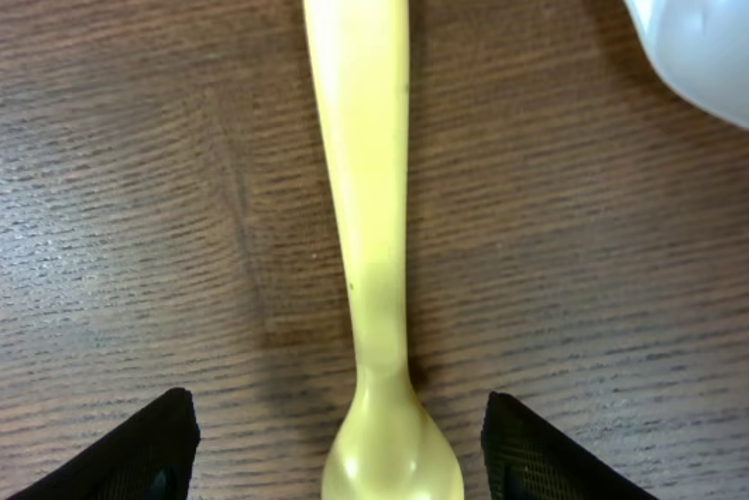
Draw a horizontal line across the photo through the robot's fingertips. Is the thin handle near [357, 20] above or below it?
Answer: above
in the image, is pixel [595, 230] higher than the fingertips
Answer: yes
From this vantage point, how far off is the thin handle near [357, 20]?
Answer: 9.2 cm
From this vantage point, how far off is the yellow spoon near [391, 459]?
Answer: 10.4 cm
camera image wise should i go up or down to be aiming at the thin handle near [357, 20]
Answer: up
